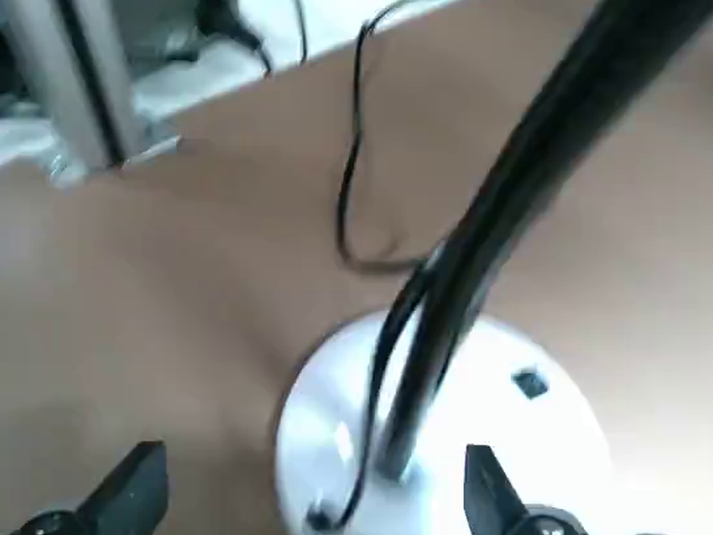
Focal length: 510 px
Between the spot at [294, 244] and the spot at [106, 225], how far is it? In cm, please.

10 cm.

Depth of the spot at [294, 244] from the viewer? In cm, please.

29 cm.

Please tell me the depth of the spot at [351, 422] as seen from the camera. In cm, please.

22 cm.

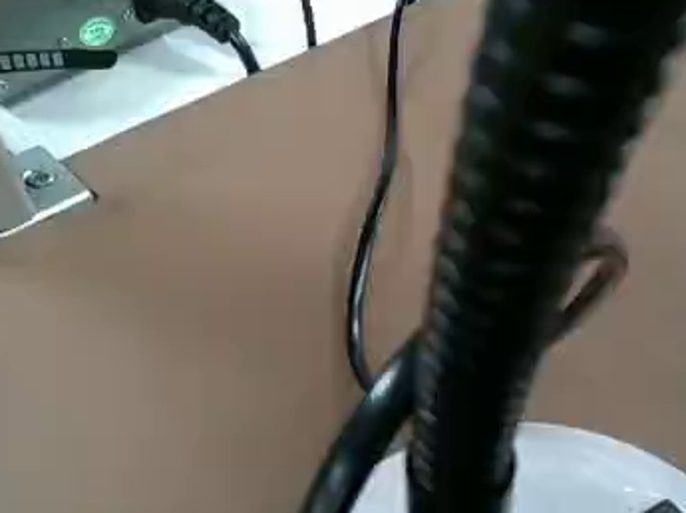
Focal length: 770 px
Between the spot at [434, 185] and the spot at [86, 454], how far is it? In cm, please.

17 cm.

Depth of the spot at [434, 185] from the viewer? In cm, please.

32 cm.

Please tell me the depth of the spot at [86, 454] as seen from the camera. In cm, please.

24 cm.

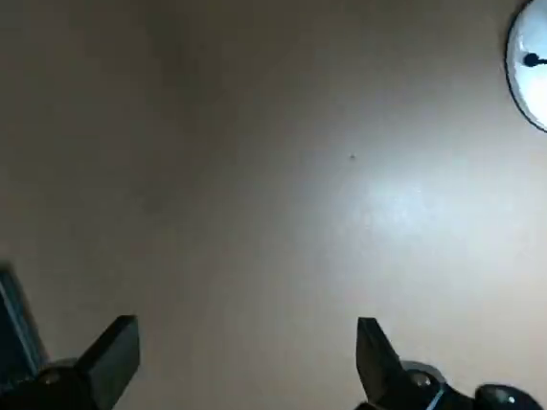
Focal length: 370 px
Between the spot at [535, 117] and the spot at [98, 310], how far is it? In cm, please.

42 cm.

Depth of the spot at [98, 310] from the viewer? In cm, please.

27 cm.

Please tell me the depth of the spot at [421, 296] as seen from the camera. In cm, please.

34 cm.

